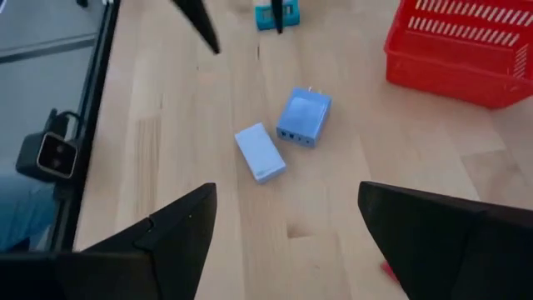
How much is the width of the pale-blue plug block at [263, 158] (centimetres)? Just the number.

3.4

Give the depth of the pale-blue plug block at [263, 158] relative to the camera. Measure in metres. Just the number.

0.291

